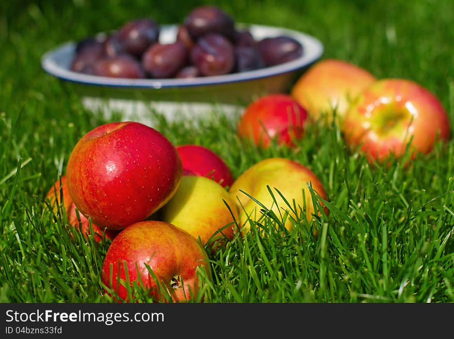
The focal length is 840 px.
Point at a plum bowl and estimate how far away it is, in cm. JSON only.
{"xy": [181, 90], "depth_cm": 75.7}
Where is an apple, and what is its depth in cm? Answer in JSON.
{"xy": [123, 174], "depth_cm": 54.8}
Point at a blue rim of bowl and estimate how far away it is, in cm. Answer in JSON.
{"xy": [159, 83], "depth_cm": 74.2}
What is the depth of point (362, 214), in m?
0.57
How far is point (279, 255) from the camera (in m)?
0.55
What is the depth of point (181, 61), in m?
0.79
